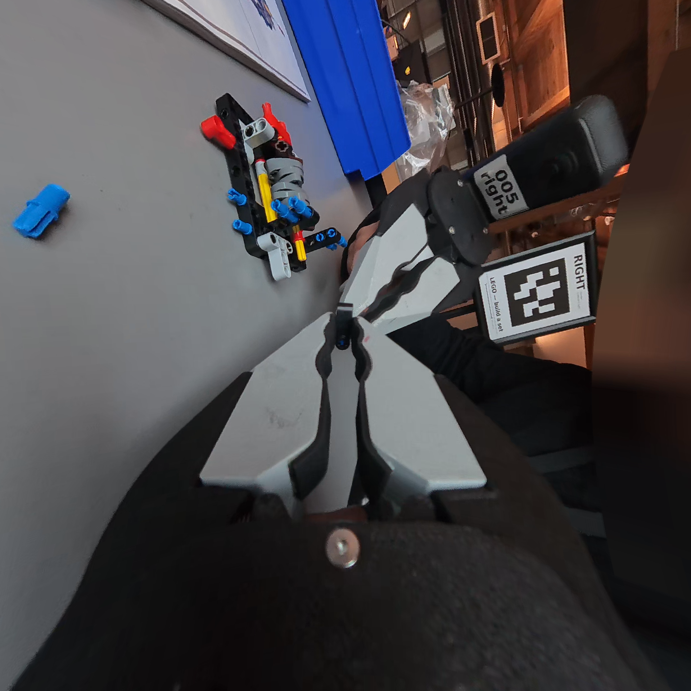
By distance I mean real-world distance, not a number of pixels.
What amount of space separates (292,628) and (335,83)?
1.675ft

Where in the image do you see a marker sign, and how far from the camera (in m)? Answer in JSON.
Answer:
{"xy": [538, 291], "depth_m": 0.785}

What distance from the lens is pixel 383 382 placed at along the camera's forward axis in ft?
0.30

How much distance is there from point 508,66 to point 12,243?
23.490ft

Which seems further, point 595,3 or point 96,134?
point 595,3

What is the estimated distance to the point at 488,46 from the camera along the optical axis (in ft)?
15.13

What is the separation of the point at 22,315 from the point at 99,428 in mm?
32

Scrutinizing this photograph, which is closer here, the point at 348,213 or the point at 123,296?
the point at 123,296

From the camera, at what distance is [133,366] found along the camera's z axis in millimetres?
87

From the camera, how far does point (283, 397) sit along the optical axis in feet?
0.28

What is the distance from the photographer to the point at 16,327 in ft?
0.22

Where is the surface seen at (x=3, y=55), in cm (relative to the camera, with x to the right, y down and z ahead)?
(-8.9, -7.6, 7.6)

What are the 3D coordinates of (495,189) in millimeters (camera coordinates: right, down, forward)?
(106, -110, 205)

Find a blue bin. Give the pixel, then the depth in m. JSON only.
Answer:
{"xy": [347, 82], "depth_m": 0.375}

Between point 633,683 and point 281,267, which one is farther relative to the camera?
point 281,267

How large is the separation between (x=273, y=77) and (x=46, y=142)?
0.24 m

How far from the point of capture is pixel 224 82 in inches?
6.97

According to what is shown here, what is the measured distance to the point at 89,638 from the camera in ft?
0.13

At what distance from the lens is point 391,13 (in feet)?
15.37
